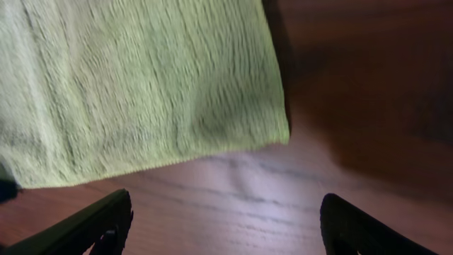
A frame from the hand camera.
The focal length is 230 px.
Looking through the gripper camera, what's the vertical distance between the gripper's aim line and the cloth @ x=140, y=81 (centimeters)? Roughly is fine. Up by 4 centimetres.
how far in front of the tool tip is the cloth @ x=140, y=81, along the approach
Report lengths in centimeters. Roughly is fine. ~7 centimetres.
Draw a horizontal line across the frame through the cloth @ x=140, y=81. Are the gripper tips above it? No.
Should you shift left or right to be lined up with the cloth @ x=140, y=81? Left.
